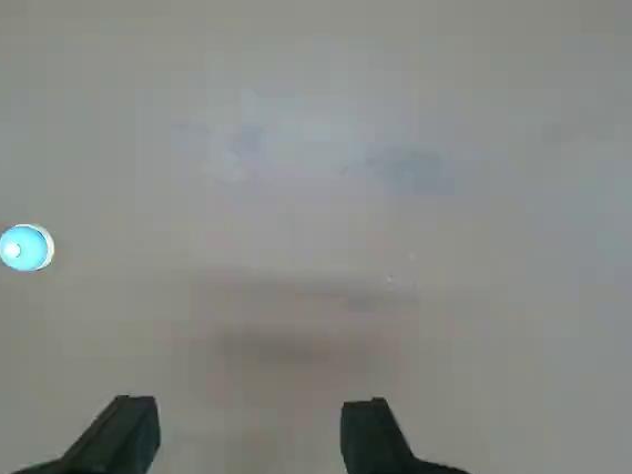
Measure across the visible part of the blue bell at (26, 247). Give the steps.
True size ≈ 6.1 cm
Edge pixels: (26, 224), (26, 271)
Size in pixels = 271 - 224 = 47 px
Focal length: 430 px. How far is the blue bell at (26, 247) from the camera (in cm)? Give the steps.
Depth = focal length · true size / size in pixels = 430 · 6.1 / 47 = 55.8 cm
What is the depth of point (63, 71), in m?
0.543
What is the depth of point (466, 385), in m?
0.612
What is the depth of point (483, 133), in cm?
55.0
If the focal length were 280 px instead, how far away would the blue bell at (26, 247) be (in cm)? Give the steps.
Depth = focal length · true size / size in pixels = 280 · 6.1 / 47 = 36.3 cm
